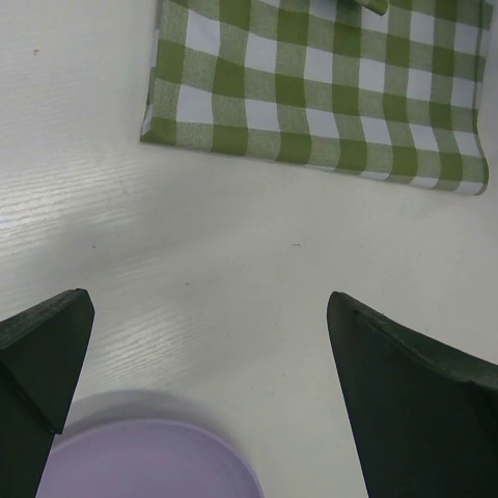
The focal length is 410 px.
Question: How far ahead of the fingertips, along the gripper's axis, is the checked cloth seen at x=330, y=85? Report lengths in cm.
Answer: about 22.0 centimetres

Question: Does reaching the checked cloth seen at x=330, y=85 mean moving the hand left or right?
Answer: right

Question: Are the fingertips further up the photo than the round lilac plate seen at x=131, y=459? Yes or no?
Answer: yes

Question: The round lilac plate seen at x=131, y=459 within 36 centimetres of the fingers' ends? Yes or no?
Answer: yes

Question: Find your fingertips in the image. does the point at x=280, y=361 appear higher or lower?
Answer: lower

